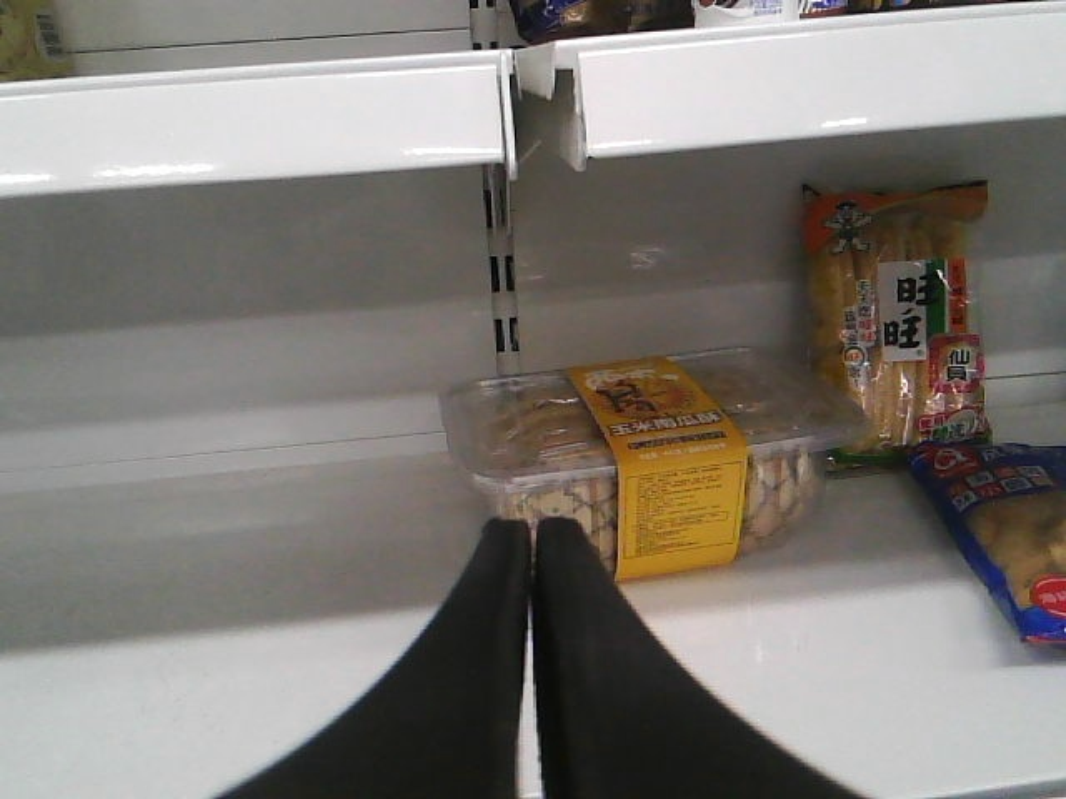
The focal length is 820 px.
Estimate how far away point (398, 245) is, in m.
0.61
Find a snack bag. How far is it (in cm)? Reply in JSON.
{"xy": [891, 307], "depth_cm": 58.9}
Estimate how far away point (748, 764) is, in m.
0.06
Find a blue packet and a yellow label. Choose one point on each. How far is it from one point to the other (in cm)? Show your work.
Blue packet: at (1008, 533), depth ≈ 46.7 cm
Yellow label: at (658, 451), depth ≈ 44.9 cm
Gap in the image plane ≈ 20.4 cm
Depth gap = 46.7 − 44.9 = 1.8 cm
Straight-line distance = √(gap in the image plane² + depth gap²) = √(20.4² + 1.8²) = 20.5 cm
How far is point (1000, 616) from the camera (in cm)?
43.3
